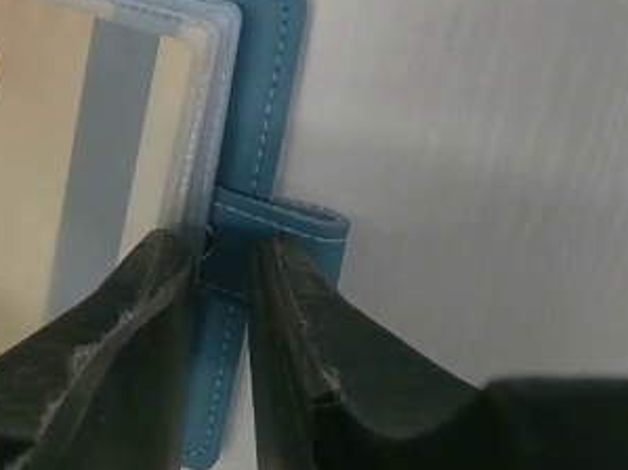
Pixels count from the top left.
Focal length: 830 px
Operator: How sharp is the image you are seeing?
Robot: Soft and slightly blurry
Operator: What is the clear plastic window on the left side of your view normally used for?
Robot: It is normally used to hold and protect a card or paper while keeping it visible.
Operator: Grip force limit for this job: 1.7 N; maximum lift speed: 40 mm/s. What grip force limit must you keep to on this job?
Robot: The grip force limit is 1.7 N.
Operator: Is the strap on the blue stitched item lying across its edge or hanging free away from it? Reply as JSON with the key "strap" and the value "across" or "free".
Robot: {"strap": "across"}
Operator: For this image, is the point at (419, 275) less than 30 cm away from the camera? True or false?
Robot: true
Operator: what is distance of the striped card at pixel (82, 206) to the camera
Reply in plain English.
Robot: From the lens, the striped card at pixel (82, 206) is about 15.2 cm away.
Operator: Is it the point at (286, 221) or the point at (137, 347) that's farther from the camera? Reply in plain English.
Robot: Depth comparison of the point at (286, 221) and the point at (137, 347): the farther is the point at (286, 221).
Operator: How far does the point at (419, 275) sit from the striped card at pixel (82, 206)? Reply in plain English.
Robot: As the crow flies, the striped card at pixel (82, 206) to the point at (419, 275) is 6.5 cm.
